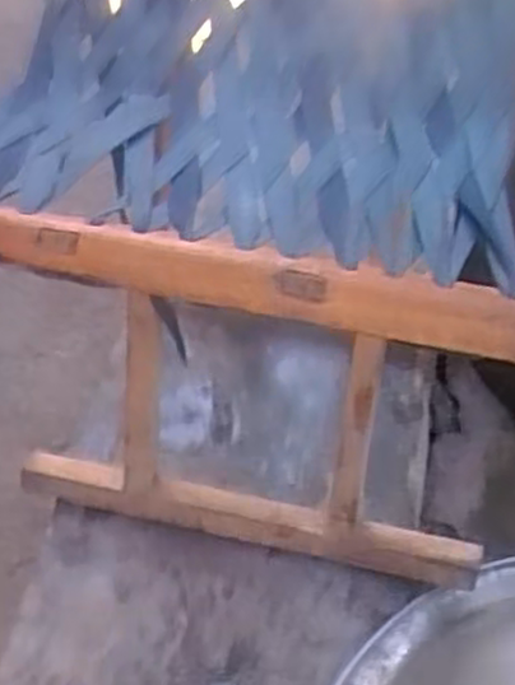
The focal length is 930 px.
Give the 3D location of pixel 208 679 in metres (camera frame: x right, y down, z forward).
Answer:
(-0.032, 0.217, 0.594)

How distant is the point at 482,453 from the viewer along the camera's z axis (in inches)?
33.15

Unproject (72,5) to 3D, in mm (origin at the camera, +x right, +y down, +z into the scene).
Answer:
(-101, -184, 501)

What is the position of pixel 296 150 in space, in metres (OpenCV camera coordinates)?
(0.018, -0.090, 0.439)

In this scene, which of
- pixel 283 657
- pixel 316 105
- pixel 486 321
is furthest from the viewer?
pixel 283 657

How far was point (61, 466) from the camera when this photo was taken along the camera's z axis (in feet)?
2.174

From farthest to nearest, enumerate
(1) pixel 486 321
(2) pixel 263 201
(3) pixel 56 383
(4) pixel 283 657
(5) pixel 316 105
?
1. (3) pixel 56 383
2. (4) pixel 283 657
3. (5) pixel 316 105
4. (2) pixel 263 201
5. (1) pixel 486 321

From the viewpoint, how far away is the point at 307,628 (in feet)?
2.020

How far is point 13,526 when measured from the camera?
94.3cm

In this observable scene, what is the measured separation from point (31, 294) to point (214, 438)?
45.9 cm

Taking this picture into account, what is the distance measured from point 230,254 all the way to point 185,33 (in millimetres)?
157

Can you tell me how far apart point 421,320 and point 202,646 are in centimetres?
33.3

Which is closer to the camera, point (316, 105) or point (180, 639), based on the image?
point (316, 105)

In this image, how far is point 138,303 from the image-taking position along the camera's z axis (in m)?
0.587

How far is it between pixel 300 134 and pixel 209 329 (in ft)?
1.099

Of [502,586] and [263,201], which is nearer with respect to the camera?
[263,201]

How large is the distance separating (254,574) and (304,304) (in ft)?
1.064

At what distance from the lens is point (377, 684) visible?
1.921ft

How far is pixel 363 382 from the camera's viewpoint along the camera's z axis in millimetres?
565

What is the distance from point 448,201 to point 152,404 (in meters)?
0.275

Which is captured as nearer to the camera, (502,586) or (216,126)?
(216,126)

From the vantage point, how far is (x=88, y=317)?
1.057 m

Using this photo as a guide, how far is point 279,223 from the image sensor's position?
0.401 meters
